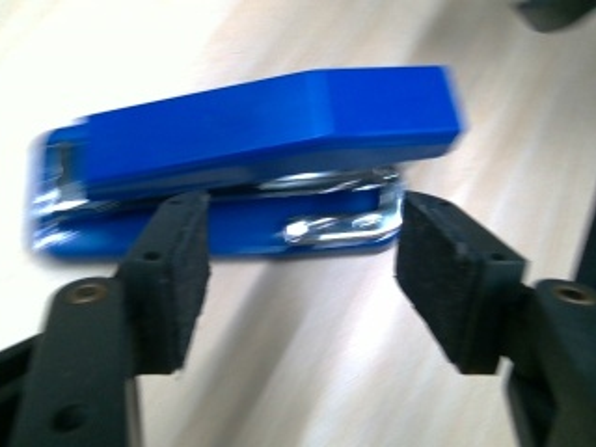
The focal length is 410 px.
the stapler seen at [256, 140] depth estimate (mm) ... 107
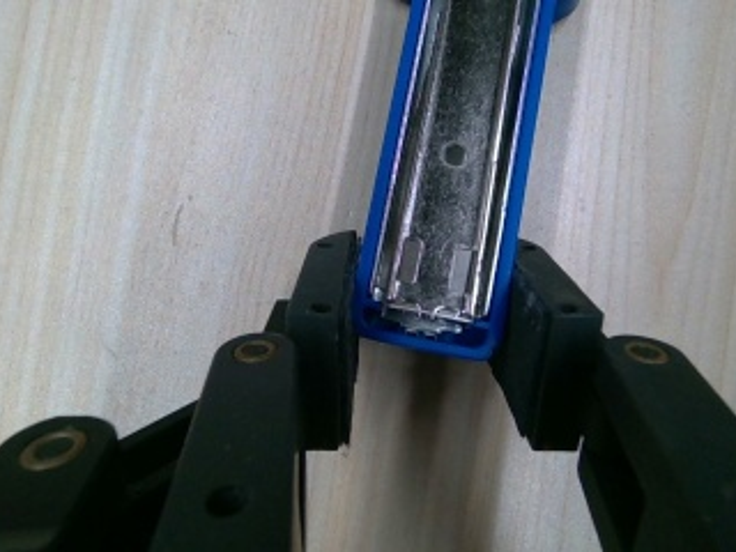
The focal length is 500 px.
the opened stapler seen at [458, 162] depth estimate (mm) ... 92
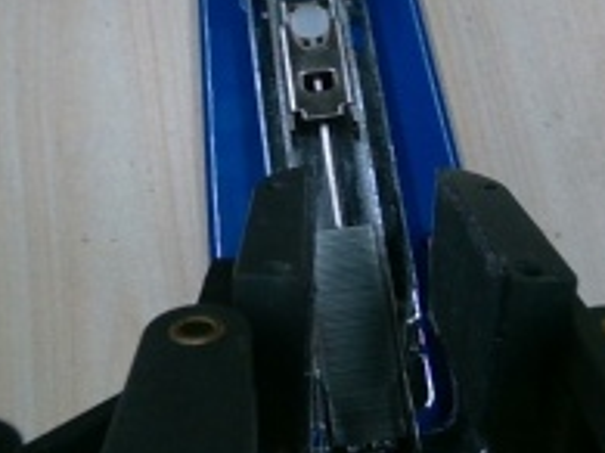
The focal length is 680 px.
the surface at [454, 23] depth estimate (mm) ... 159
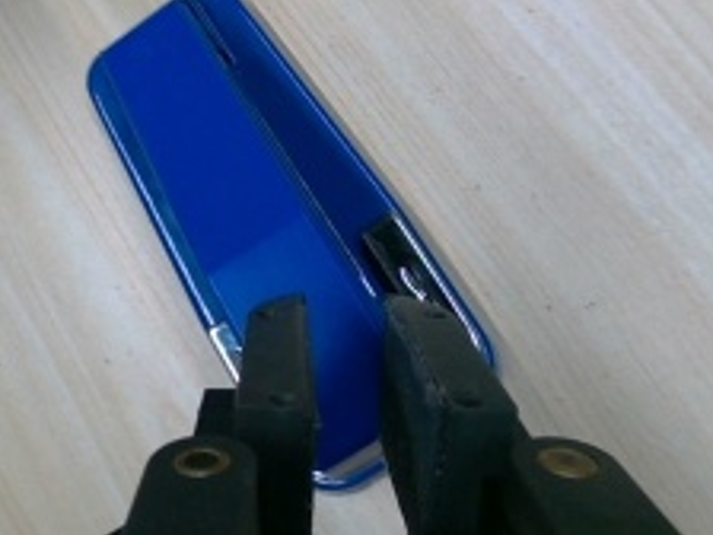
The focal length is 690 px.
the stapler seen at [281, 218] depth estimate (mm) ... 166
